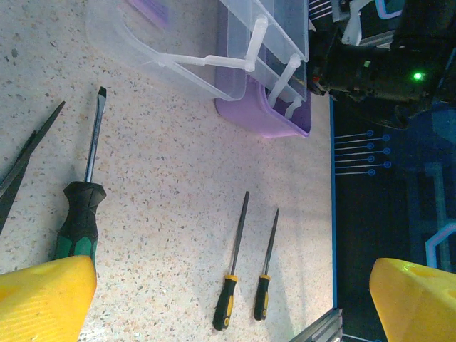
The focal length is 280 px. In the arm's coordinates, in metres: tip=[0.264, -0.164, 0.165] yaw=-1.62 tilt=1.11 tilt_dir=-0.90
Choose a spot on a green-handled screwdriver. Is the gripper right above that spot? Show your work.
Green-handled screwdriver: at (78, 214)
Going straight down, the gripper lands at: (37, 243)
Error right in the picture ≈ 0.015 m
Error up in the picture ≈ 0.019 m
Picture right, in the arm's axes = (cos(yaw), sin(yaw)) = (cos(-1.62), sin(-1.62)) = (-0.049, -0.999)
Picture up, in the arm's axes = (-sin(yaw), cos(yaw)) = (0.999, -0.049)
Move = error right × picture right + error up × picture up = 0.015 × (-0.049, -0.999) + 0.019 × (0.999, -0.049) = (0.018, -0.016) m
Target = tip + move = (0.264, -0.164) + (0.018, -0.016) = (0.282, -0.180) m
Distance to move = √(0.018² + (-0.016)²) = 0.024 m
Lined up (within 0.02 m)? 0.024 ≥ 0.02, so no
